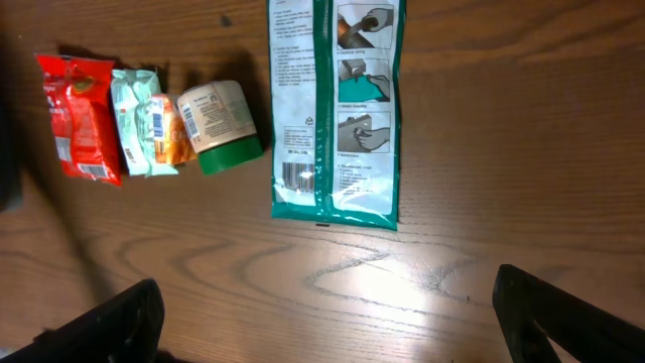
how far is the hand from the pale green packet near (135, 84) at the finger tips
I estimate 385 mm.
